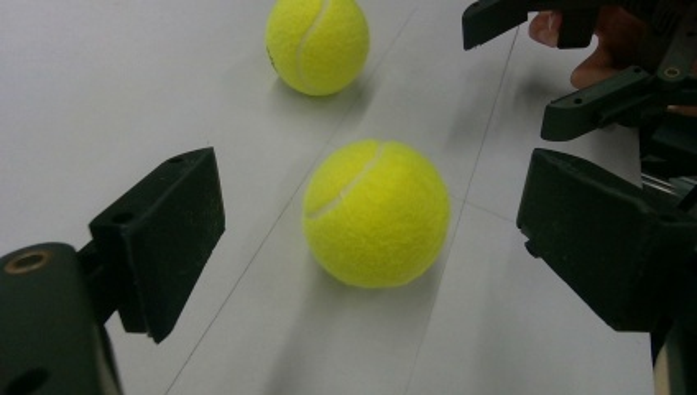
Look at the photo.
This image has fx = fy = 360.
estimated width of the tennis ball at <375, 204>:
0.061 m.
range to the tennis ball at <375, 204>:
0.135 m.
